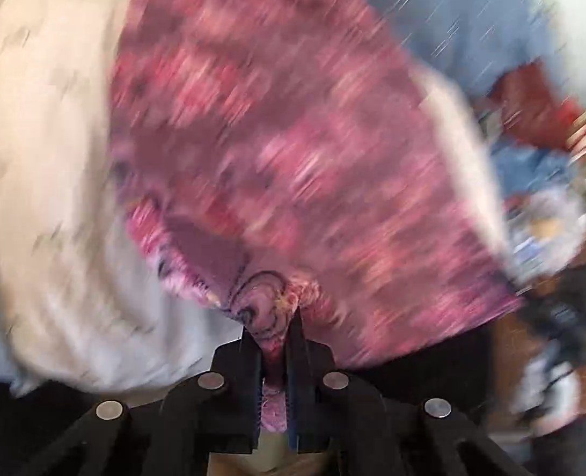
**Can you tell me which is farther away, the pink floral cloth near 288,137 or the point at 175,100?**
The pink floral cloth near 288,137 is further away.

